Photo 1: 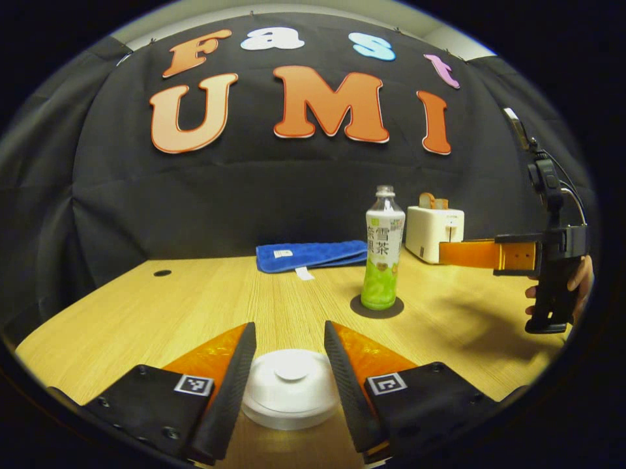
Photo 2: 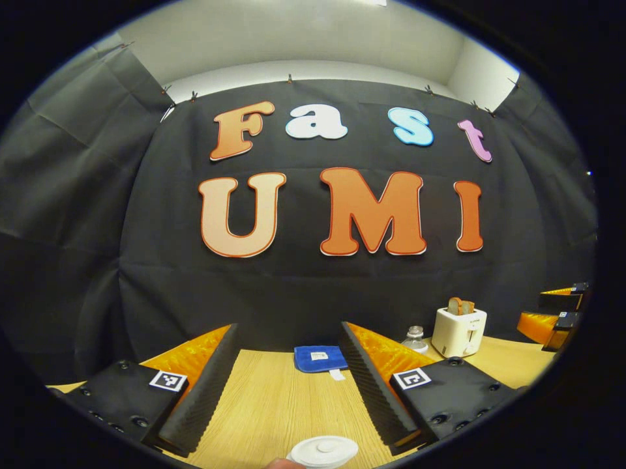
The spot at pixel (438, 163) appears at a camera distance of 65.8 cm.
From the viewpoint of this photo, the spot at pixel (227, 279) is 61.3 cm away.
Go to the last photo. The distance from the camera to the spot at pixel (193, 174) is 66.1 cm.
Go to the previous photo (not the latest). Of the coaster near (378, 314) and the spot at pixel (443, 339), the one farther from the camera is the coaster near (378, 314).
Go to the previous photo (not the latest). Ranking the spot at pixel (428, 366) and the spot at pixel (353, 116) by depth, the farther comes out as the spot at pixel (353, 116).
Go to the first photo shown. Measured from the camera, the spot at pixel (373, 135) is 55.2 cm away.
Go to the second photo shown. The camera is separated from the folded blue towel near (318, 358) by 53.5 cm.
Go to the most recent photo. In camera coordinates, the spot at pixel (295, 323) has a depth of 61.3 cm.
